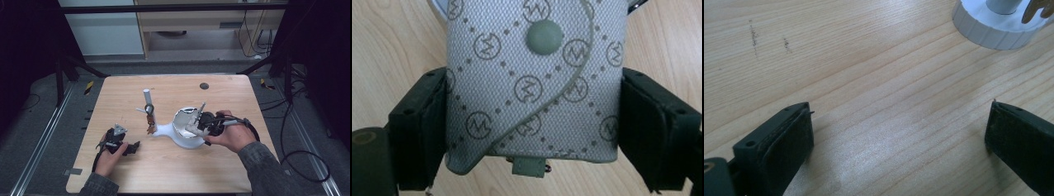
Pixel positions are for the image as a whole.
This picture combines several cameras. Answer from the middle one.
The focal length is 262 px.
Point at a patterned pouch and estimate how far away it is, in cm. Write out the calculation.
Position in the image: (537, 36)
Opposite edges: (449, 47), (622, 49)
Apparent size = sqrt((622 - 449)**2 + (49 - 47)**2) = 173 px
Actual size ~ 5.4 cm
Distance = focal length * actual size / apparent size = 262 * 5.4 / 173 = 8.2 cm
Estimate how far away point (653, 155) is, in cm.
7.1
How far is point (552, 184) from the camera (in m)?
0.244
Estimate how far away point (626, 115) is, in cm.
8.3
